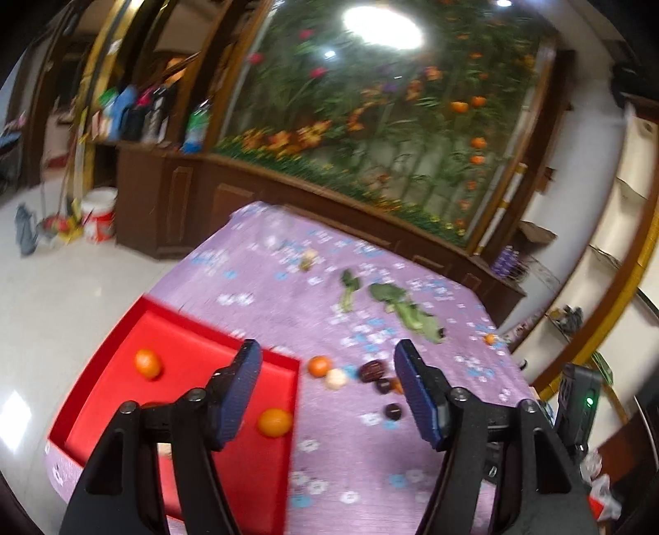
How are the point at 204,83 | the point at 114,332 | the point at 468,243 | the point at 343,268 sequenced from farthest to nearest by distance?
the point at 468,243, the point at 204,83, the point at 343,268, the point at 114,332

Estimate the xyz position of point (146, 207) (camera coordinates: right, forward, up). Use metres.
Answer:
(-1.119, 1.220, 0.427)

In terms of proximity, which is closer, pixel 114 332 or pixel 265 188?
pixel 114 332

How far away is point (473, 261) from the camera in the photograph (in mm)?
1511

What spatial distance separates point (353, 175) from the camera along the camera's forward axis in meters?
1.39

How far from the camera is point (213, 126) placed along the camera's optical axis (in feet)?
3.79

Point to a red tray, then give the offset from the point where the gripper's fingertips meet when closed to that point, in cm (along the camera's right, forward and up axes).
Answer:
(288, 366), offset (-5.3, 18.7, -8.4)

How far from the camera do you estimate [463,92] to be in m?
1.04

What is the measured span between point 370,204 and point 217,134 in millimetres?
1013

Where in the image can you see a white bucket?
[98, 216]

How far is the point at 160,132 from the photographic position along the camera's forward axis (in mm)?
1180

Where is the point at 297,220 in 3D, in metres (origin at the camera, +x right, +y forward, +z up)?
(-0.098, 0.778, 0.177)

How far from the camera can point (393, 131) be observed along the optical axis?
4.050 ft

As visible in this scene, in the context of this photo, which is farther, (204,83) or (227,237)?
(204,83)

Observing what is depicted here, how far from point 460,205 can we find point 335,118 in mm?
962

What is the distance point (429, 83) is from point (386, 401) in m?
1.54

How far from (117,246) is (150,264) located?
14.61 inches

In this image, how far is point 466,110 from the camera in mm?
1108

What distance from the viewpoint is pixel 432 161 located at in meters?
1.33
